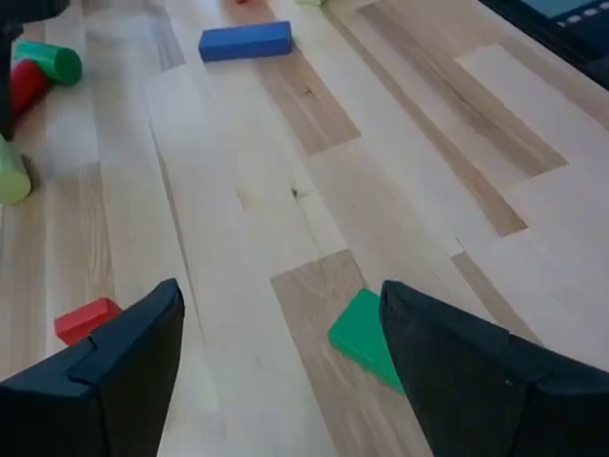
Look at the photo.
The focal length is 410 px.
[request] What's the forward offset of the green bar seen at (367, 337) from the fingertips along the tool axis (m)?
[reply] Looks like 0.060 meters.
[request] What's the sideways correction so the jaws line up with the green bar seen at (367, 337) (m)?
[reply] 0.045 meters to the right, more or less.
